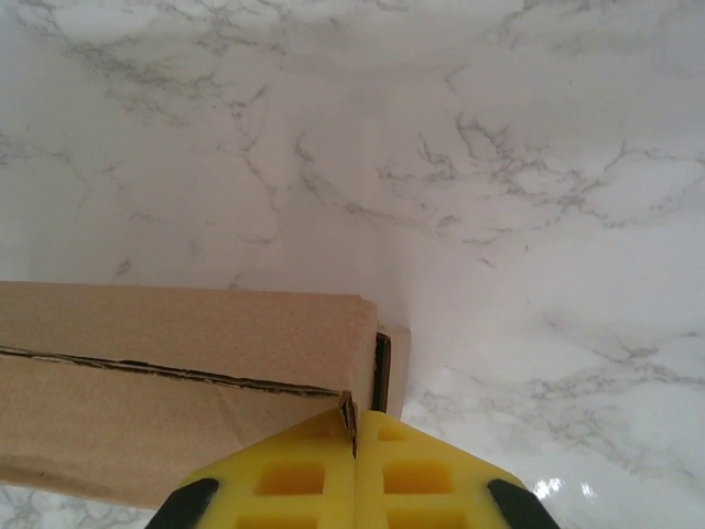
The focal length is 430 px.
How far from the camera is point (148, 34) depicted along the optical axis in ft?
0.991

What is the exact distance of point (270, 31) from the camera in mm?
284

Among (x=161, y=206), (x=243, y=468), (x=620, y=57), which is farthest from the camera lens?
(x=161, y=206)

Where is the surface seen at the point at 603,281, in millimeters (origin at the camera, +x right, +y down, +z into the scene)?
(143, 8, 245)

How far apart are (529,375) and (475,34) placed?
205mm

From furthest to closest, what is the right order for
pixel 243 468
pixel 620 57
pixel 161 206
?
pixel 161 206
pixel 620 57
pixel 243 468

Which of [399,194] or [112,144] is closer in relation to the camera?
[399,194]

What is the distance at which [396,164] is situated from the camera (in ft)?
0.879

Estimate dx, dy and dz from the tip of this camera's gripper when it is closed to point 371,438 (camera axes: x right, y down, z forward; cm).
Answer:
(0.3, -0.5, -1.5)

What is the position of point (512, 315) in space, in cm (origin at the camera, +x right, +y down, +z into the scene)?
(9.4, 2.8, 25.4)

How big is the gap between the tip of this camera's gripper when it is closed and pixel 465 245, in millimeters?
186

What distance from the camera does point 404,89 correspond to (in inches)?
10.50

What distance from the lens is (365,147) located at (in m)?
0.272

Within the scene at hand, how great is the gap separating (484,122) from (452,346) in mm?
135

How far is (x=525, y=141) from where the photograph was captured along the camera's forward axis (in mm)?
253

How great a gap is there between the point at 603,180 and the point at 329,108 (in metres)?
0.168

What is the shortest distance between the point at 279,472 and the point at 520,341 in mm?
214

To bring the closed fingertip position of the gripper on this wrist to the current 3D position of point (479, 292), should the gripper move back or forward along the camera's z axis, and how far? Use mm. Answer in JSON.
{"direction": "forward", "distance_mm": 165}

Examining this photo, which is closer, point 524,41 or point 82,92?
point 524,41

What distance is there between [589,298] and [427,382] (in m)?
0.106

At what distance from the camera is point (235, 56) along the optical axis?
0.948 ft

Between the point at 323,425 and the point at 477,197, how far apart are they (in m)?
0.206

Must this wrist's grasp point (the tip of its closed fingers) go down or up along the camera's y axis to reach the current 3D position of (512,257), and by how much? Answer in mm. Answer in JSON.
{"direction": "up", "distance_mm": 42}

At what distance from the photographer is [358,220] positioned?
0.273m

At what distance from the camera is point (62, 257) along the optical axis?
1.038ft

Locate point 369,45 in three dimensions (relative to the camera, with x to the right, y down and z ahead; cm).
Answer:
(1.1, -14.0, 27.1)

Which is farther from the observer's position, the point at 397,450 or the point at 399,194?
the point at 399,194
